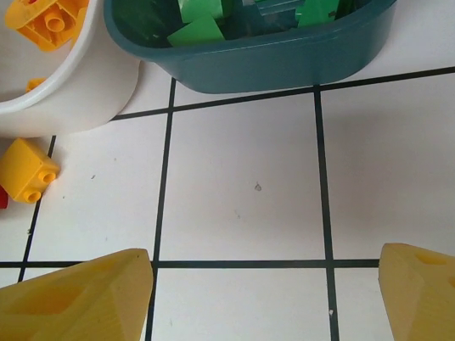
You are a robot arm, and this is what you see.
**If every pixel's y were replaced by height minus y, which side would the orange lego located at (x=25, y=170) land on, left or right? Return JSON.**
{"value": "left"}

**Which of the white tile located at (x=244, y=190) or the orange lego located at (x=25, y=170) would a right-to-left scan of the image pass over second? Return JSON.**
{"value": "the orange lego"}

